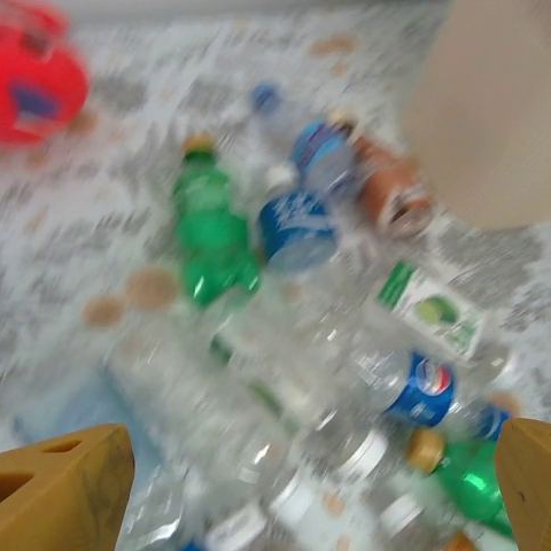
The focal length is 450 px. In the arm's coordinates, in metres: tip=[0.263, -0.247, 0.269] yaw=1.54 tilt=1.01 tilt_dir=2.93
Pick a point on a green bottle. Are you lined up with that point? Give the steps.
Green bottle: at (222, 263)
Going straight down, the gripper lands at: (214, 515)
Offset right in the image ≈ -0.015 m
Offset up in the image ≈ 0.170 m
Image right, in the arm's axes = (cos(yaw), sin(yaw)) = (cos(1.54), sin(1.54)) = (0.031, 1.000)
Image up, in the arm's axes = (-sin(yaw), cos(yaw)) = (-1.000, 0.031)
Move = offset right × image right + offset up × image up = -0.015 × (0.031, 1.000) + 0.170 × (-1.000, 0.031) = (-0.170, -0.010) m
Goal = tip + move = (0.263, -0.247) + (-0.170, -0.010) = (0.093, -0.257) m
Distance to move = √((-0.170)² + (-0.010)²) = 0.170 m
Lined up (within 0.02 m)? 0.170 ≥ 0.02, so no
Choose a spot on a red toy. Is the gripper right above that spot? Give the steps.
Red toy: at (15, 80)
Going straight down, the gripper lands at: (214, 515)
Offset right in the image ≈ -0.183 m
Offset up in the image ≈ 0.282 m
Image right, in the arm's axes = (cos(yaw), sin(yaw)) = (cos(1.54), sin(1.54)) = (0.031, 1.000)
Image up, in the arm's axes = (-sin(yaw), cos(yaw)) = (-1.000, 0.031)
Move = offset right × image right + offset up × image up = -0.183 × (0.031, 1.000) + 0.282 × (-1.000, 0.031) = (-0.288, -0.174) m
Goal = tip + move = (0.263, -0.247) + (-0.288, -0.174) = (-0.025, -0.421) m
Distance to move = √((-0.288)² + (-0.174)²) = 0.336 m
Lined up (within 0.02 m)? 0.336 ≥ 0.02, so no
